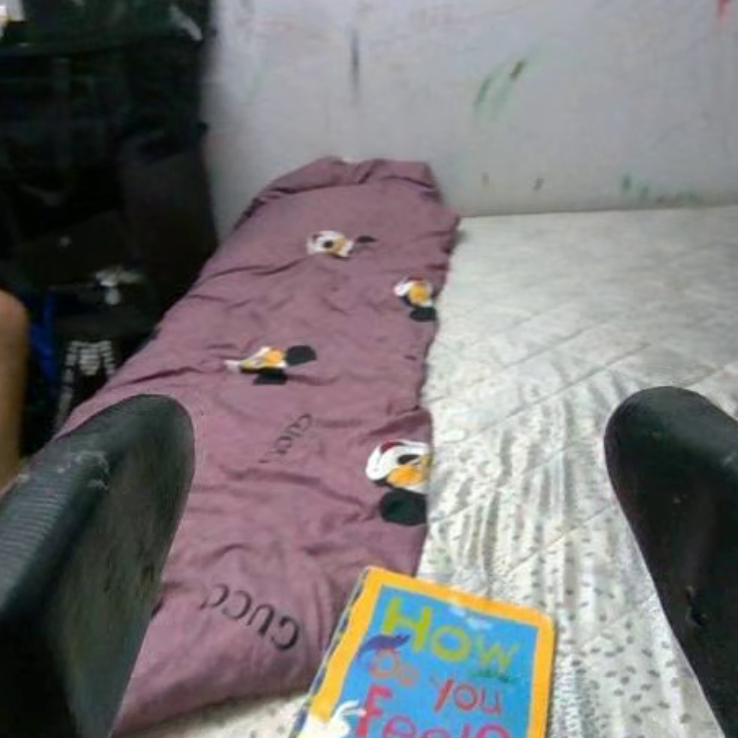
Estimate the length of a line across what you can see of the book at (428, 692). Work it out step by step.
Real size ≈ 16.3 cm
Opposite edges: (322, 664), (545, 724)
Size in the image = √((545 - 322)² + (724 - 664)²) = 231 px
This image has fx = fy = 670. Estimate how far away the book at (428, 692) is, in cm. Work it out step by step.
Depth = focal length · real size / size in the image = 670 · 16.3 / 231 = 47.3 cm
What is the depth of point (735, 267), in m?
1.12
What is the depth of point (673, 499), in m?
0.08
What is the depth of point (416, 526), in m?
0.65
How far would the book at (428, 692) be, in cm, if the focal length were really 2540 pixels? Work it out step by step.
Depth = focal length · real size / size in the image = 2540 · 16.3 / 231 = 179.2 cm
